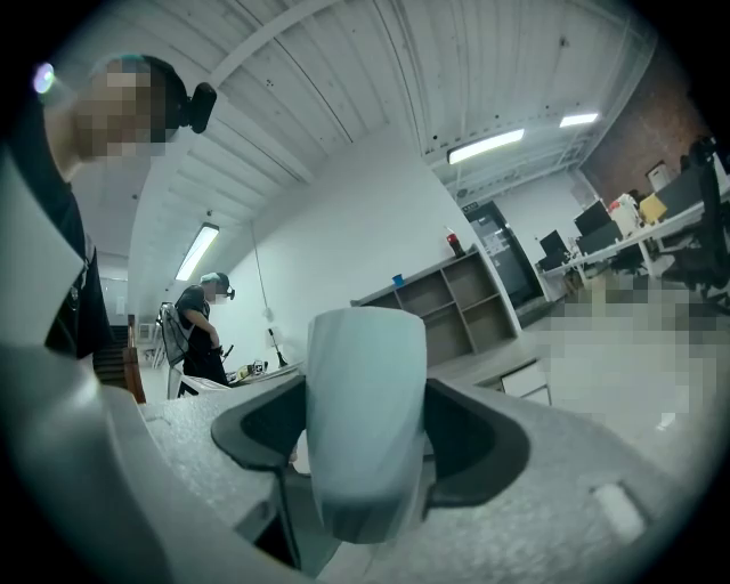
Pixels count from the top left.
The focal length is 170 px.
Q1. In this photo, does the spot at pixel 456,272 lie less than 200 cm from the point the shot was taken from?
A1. Yes.

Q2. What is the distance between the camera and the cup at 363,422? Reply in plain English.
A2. From the look of it, the cup at 363,422 is 6.5 cm from the camera.

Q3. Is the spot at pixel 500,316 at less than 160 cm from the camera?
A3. Yes.

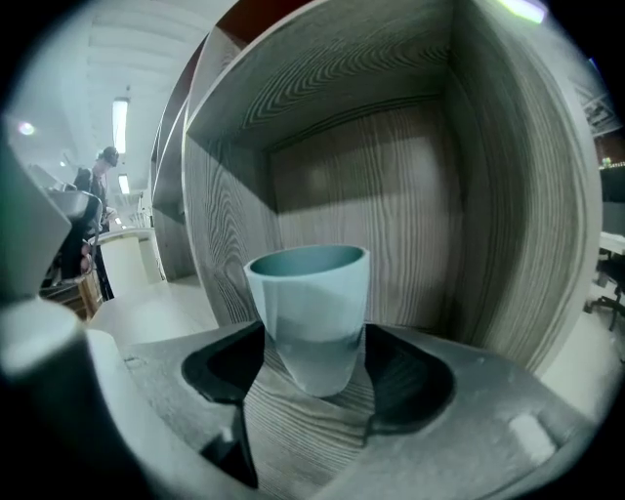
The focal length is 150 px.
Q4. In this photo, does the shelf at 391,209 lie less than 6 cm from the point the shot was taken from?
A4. No.

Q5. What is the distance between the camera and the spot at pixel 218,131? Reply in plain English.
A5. From the look of it, the spot at pixel 218,131 is 11.9 cm from the camera.

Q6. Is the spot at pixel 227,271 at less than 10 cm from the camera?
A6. No.

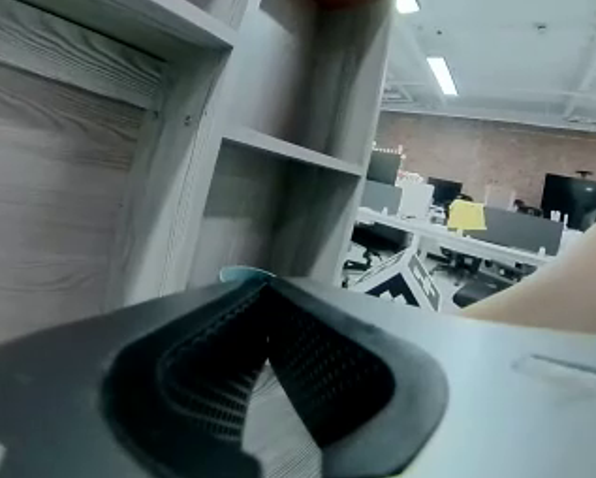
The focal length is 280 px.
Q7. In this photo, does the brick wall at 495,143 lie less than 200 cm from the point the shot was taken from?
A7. No.

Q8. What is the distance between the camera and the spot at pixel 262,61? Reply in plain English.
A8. From the look of it, the spot at pixel 262,61 is 32.9 cm from the camera.

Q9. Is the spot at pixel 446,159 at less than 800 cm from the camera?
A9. Yes.

